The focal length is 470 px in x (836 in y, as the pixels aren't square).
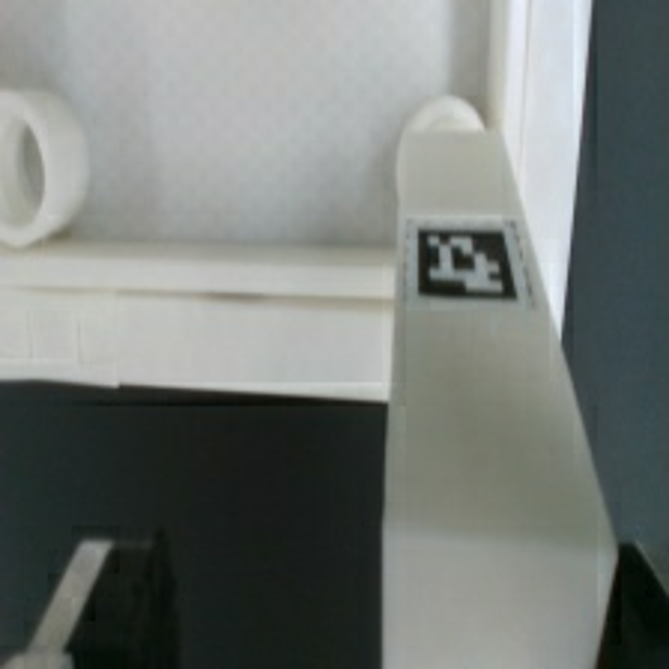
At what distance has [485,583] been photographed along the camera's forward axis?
0.219 ft

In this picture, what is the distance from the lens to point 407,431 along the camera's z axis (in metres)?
0.077

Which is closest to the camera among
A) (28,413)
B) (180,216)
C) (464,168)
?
(464,168)

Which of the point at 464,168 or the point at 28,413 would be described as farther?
the point at 28,413

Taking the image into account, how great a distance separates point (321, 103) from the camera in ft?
0.638

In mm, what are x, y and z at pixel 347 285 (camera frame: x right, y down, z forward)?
(3, -9, 180)

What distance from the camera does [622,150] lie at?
196mm

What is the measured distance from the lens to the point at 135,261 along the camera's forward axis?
182 mm

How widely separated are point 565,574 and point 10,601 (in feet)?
0.892

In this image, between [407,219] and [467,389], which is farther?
[407,219]

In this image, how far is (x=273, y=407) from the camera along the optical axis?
0.717 ft

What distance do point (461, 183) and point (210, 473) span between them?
0.147m

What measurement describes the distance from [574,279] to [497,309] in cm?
12.9

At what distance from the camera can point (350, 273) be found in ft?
0.588

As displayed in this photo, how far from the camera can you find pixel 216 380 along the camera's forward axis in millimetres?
187

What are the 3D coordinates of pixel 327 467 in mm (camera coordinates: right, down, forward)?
(-6, 37, 222)

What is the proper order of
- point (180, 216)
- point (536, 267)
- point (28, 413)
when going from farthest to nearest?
point (28, 413) → point (180, 216) → point (536, 267)

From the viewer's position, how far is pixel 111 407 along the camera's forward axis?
0.727ft

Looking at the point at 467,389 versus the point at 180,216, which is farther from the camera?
the point at 180,216

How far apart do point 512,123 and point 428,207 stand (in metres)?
0.063

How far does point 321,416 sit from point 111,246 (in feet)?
0.323

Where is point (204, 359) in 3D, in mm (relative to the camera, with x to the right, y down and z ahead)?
(-53, 7, 186)

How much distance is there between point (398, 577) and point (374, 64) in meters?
0.148
